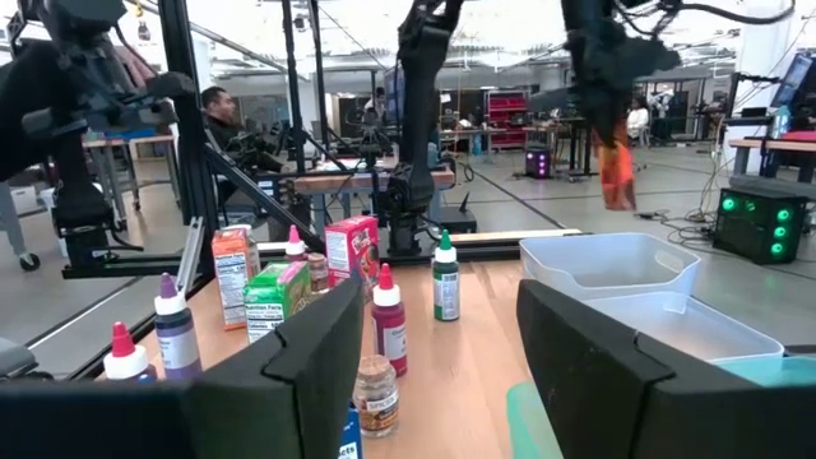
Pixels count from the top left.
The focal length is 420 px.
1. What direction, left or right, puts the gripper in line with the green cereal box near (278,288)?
left
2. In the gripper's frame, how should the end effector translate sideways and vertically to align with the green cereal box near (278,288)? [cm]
12.6 left / 12.7 down
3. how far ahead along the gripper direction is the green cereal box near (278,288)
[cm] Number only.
23.3
